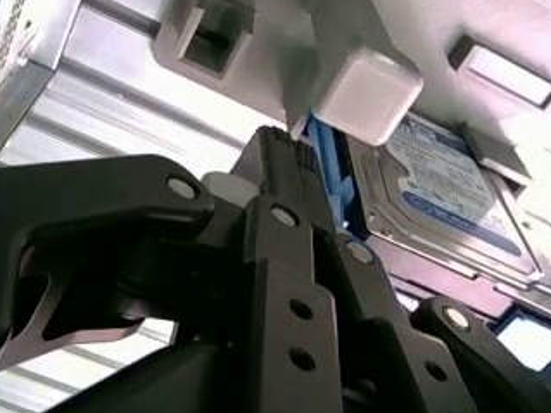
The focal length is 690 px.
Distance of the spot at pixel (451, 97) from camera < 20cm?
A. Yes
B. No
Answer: B
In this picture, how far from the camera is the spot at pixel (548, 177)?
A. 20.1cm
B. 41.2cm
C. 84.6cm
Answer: B
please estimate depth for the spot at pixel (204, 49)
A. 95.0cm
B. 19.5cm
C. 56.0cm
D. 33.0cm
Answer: D
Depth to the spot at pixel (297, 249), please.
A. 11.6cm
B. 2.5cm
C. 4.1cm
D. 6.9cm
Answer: A
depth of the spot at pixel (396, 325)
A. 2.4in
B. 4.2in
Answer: B
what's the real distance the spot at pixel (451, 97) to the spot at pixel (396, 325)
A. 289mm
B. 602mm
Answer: A
